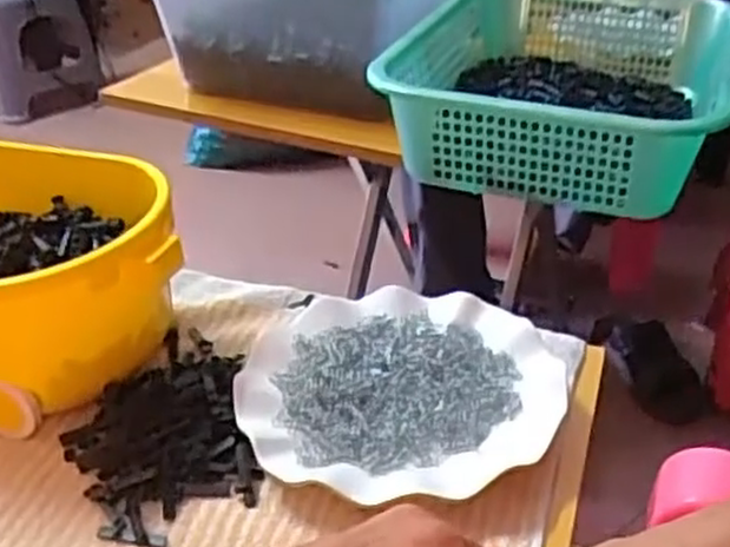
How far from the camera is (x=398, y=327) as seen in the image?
21.52 inches

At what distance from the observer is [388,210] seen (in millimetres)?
1319

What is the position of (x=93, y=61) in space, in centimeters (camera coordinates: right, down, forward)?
(-73.4, -57.3, 245.6)

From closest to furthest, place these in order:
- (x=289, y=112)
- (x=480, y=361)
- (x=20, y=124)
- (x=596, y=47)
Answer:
(x=480, y=361), (x=289, y=112), (x=596, y=47), (x=20, y=124)

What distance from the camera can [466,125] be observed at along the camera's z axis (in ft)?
2.331

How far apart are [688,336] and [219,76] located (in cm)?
88.6

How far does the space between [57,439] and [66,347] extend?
5.6 cm

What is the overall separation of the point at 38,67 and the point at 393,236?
144.8cm

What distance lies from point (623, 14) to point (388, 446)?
722 millimetres

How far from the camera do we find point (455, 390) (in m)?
0.500

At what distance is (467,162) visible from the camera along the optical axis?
0.739 m

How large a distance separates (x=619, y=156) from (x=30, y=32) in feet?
6.496

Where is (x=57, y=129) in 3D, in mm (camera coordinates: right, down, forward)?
(-795, -372, 2341)

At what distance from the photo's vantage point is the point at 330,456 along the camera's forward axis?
1.485 ft

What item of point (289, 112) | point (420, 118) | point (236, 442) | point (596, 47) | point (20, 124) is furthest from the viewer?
point (20, 124)

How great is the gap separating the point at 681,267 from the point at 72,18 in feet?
5.429

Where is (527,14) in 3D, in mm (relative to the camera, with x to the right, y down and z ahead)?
(188, -298, 1005)

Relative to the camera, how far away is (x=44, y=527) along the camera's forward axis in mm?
437

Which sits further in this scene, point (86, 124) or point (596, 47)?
point (86, 124)

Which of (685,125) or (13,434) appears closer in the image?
(13,434)

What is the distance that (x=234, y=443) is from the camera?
473 mm

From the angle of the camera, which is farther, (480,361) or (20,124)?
(20,124)

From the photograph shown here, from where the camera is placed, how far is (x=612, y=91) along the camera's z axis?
2.978ft
